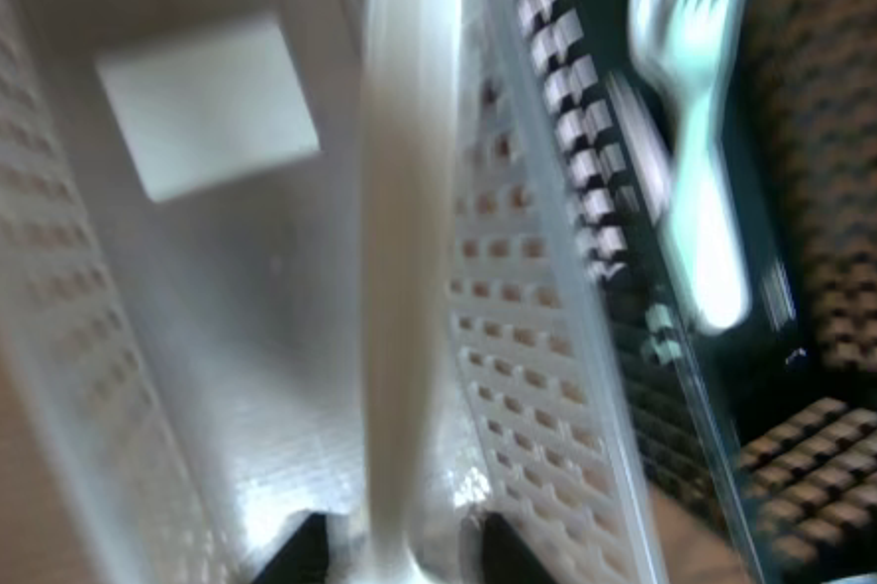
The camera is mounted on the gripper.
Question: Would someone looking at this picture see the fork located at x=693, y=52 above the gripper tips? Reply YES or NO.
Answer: YES.

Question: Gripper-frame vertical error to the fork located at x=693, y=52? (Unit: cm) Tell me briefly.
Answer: It's 5.6 cm up in the gripper's frame.

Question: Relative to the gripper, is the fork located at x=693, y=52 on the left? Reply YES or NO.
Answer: NO

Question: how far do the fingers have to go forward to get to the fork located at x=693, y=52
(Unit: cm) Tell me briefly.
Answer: It's 18.3 cm.

